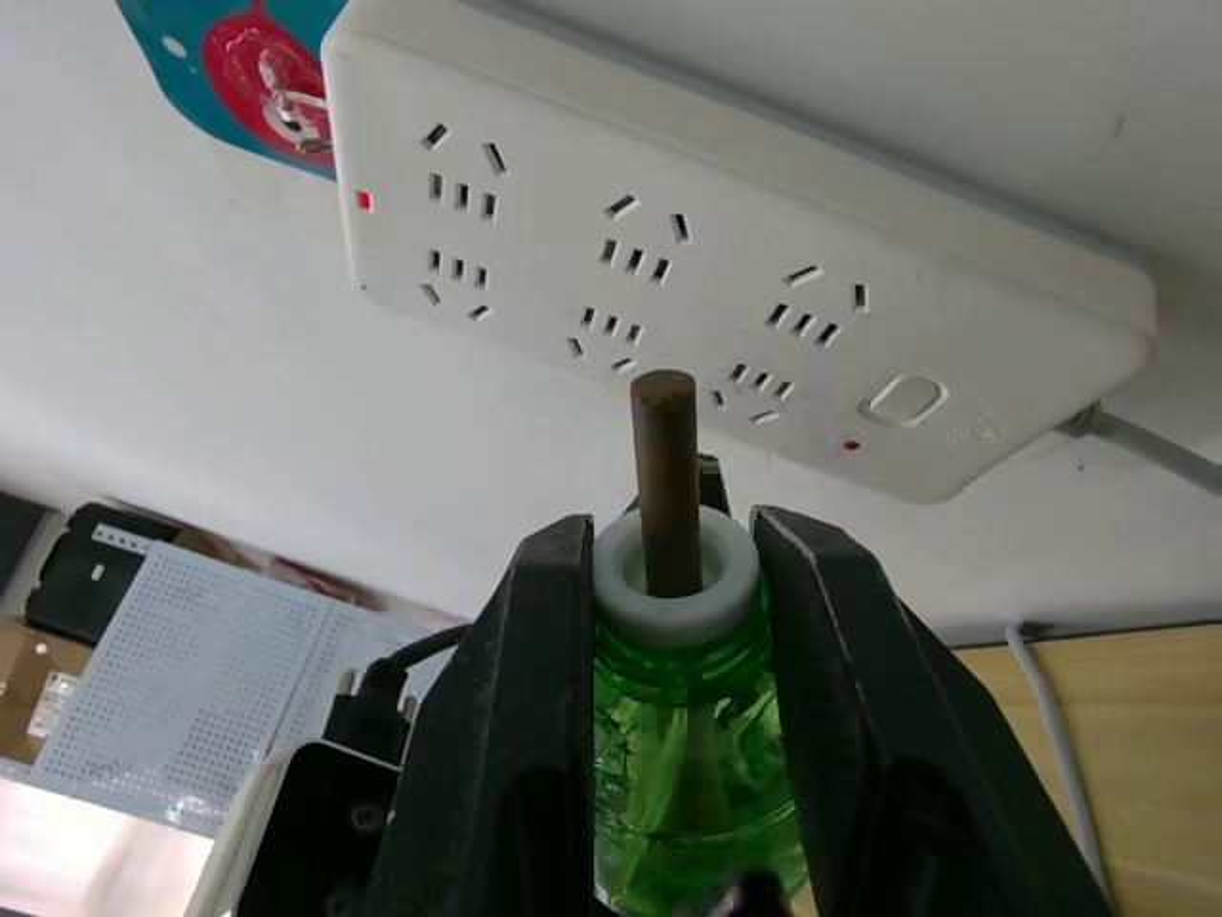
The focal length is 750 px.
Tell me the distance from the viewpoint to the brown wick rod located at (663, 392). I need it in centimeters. 7.9 cm
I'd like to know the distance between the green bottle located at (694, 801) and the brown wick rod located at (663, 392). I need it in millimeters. 52 mm
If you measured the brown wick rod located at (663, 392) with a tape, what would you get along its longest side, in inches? 1.1 in
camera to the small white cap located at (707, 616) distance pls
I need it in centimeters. 8.6 cm
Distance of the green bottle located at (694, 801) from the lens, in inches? 3.7 in
